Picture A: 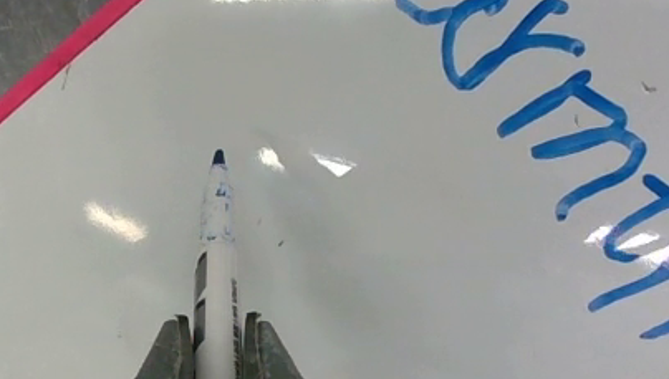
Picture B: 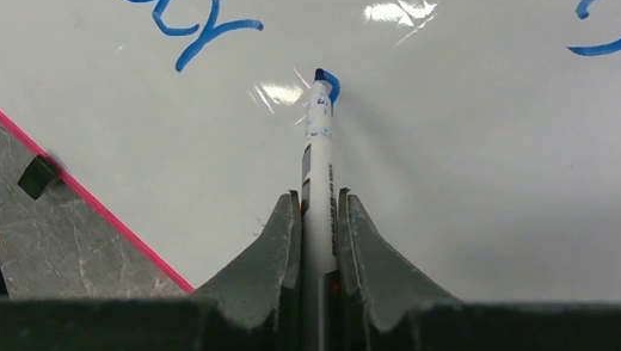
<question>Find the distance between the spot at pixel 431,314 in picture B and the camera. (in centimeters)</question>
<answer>3.3 centimeters</answer>
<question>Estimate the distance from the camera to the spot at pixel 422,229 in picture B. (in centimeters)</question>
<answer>19.9 centimeters</answer>
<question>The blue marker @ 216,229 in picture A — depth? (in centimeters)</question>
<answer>15.7 centimeters</answer>
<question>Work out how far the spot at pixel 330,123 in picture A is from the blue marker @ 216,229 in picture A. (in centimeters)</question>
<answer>5.3 centimeters</answer>
